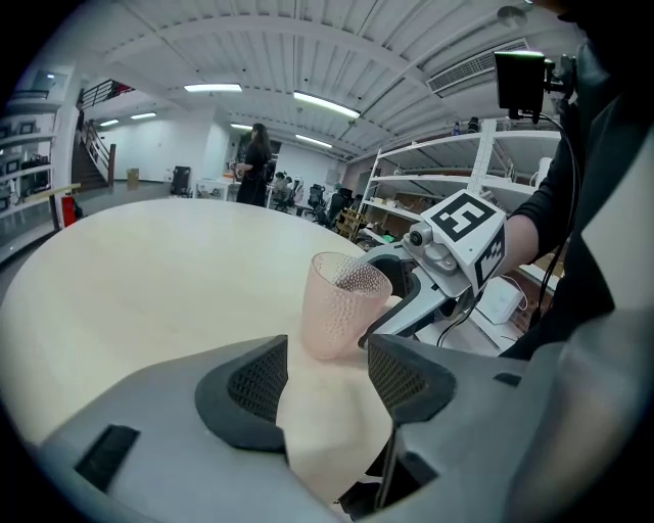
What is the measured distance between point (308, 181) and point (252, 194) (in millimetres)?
4611

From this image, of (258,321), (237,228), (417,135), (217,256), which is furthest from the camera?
(417,135)

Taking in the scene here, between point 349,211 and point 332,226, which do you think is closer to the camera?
point 349,211

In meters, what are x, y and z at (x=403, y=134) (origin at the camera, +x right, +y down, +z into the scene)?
(1.807, -2.986, 2.874)

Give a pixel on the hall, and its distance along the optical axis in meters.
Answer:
(252,164), 1.537 meters

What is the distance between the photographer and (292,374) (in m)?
0.13

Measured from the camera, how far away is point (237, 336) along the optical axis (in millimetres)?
149

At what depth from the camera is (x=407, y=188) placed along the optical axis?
2.18m

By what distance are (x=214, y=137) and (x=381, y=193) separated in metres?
5.43

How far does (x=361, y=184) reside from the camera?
3612mm

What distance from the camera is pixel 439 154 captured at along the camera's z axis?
56.79 inches

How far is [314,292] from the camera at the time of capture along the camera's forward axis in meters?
0.13

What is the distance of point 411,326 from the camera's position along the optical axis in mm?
131

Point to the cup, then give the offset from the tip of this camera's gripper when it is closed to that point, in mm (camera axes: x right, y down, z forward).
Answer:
(342,301), offset (5, -18, 13)

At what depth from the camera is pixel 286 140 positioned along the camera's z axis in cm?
511.3

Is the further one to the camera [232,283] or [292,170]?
[292,170]

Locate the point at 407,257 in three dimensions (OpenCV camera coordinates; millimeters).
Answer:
(99, -1, 179)

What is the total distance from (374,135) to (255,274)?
188.48 inches

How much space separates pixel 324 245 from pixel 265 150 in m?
1.76
